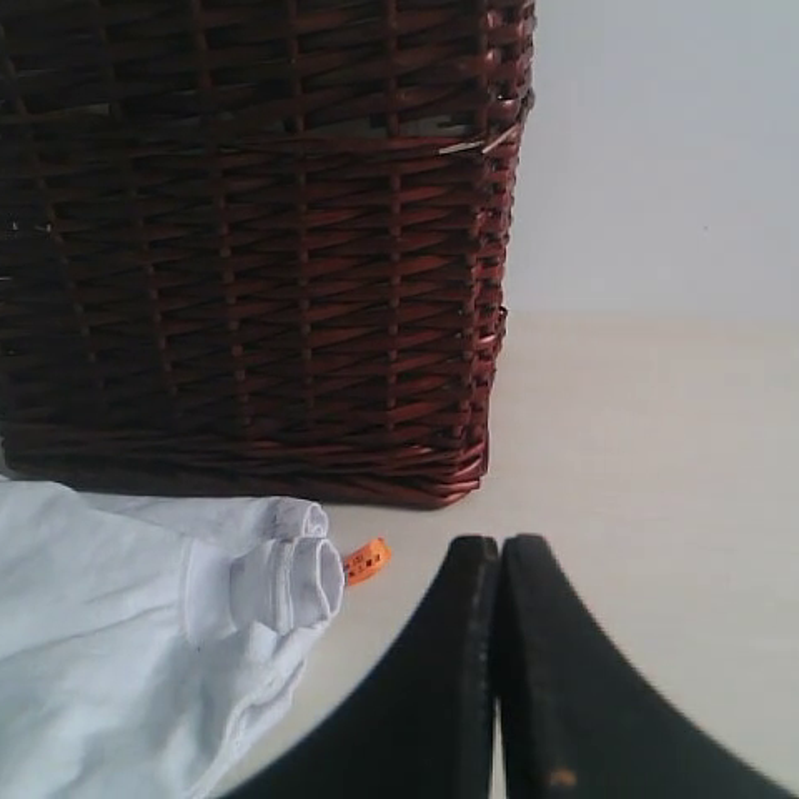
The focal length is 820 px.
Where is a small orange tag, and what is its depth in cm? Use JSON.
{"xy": [367, 561], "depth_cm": 40.3}
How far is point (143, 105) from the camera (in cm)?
35.1
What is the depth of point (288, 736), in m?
0.323
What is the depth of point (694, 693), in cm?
34.2
